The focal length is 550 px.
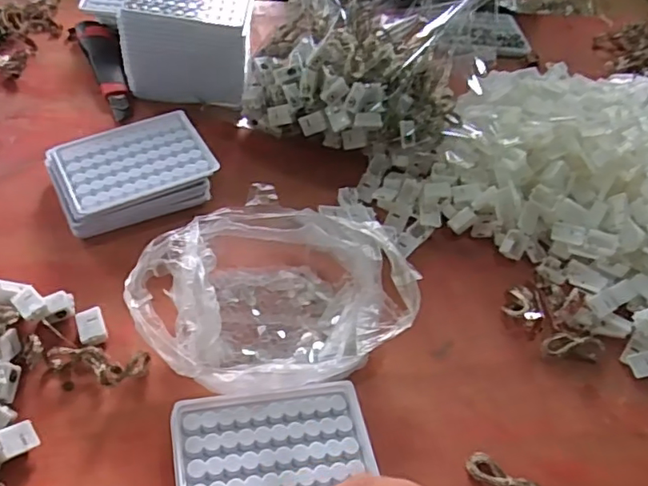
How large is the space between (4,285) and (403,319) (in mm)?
310

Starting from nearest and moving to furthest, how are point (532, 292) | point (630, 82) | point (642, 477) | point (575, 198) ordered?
1. point (642, 477)
2. point (532, 292)
3. point (575, 198)
4. point (630, 82)

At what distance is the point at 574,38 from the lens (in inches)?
33.35

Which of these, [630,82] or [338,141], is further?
[630,82]

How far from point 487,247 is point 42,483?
0.431 metres

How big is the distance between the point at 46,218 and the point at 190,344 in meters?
0.214

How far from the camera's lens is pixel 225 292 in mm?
467

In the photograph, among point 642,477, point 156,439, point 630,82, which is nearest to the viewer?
point 156,439

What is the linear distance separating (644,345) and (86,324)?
0.460 m

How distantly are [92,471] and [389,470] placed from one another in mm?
203

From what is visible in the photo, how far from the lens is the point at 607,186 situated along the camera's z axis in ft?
1.882

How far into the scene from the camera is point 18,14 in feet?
2.145

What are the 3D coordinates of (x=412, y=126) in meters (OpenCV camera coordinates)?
(0.083, -0.112, 0.550)

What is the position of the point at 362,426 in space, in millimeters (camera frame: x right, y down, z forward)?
(26, 128, 386)

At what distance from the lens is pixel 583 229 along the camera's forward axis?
1.771ft

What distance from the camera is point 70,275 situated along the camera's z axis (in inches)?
17.47

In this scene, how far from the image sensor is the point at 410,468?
0.393 meters

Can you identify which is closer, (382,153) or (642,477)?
(642,477)

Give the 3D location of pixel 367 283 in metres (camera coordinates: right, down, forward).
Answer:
(0.034, 0.033, 0.450)

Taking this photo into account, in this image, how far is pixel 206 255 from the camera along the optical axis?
16.67 inches

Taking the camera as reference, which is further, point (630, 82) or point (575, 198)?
point (630, 82)

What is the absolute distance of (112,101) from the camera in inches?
23.31

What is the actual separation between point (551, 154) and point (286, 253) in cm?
28.6
